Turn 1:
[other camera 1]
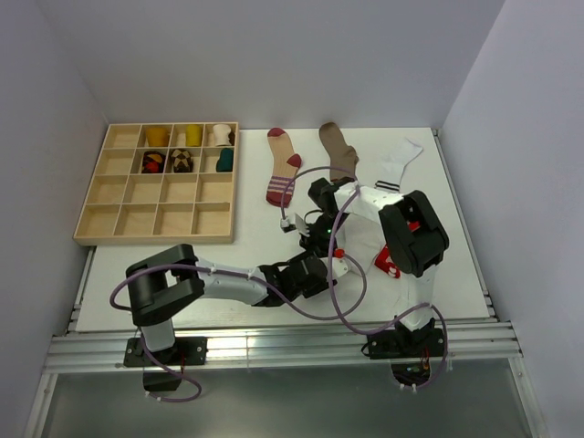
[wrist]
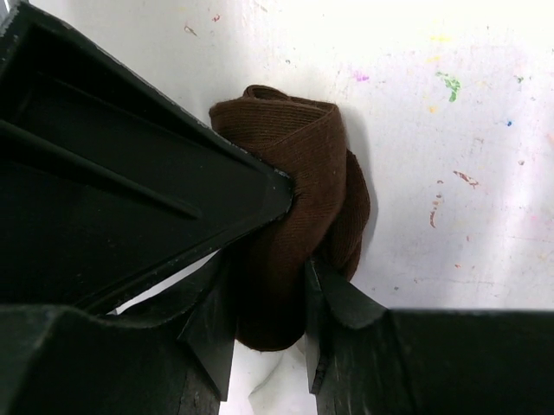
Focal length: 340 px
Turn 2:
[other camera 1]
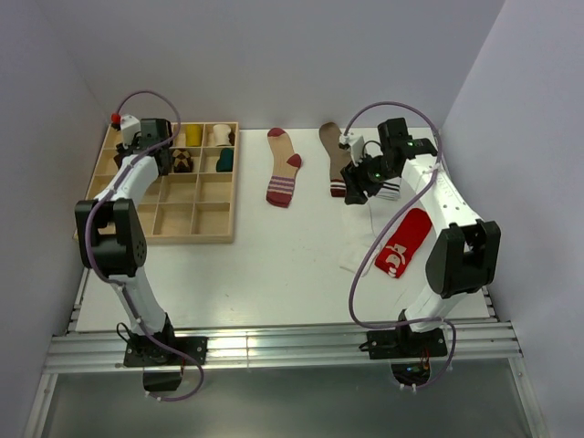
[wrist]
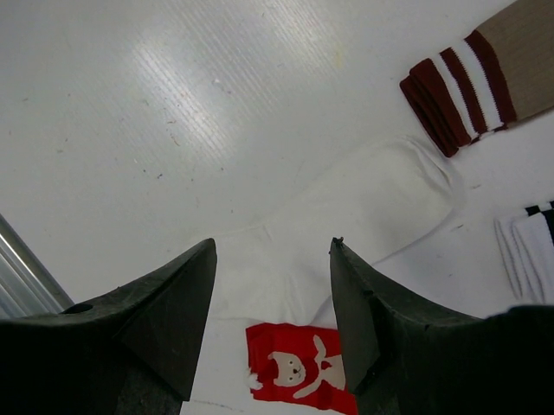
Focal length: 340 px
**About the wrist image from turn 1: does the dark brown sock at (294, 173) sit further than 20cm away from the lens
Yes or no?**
No

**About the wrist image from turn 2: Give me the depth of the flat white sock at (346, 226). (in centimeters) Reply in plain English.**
Depth: 30.1cm.

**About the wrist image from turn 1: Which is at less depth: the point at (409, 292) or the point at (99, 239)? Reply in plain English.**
The point at (99, 239) is in front.

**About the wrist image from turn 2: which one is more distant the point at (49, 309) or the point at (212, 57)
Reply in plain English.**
The point at (49, 309) is farther.

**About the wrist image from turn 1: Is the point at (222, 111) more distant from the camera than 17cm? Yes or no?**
No

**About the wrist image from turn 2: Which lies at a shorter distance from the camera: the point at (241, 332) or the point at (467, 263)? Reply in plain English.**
The point at (467, 263) is nearer.

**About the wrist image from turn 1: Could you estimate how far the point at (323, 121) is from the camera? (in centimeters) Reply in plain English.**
It's 11.1cm away.

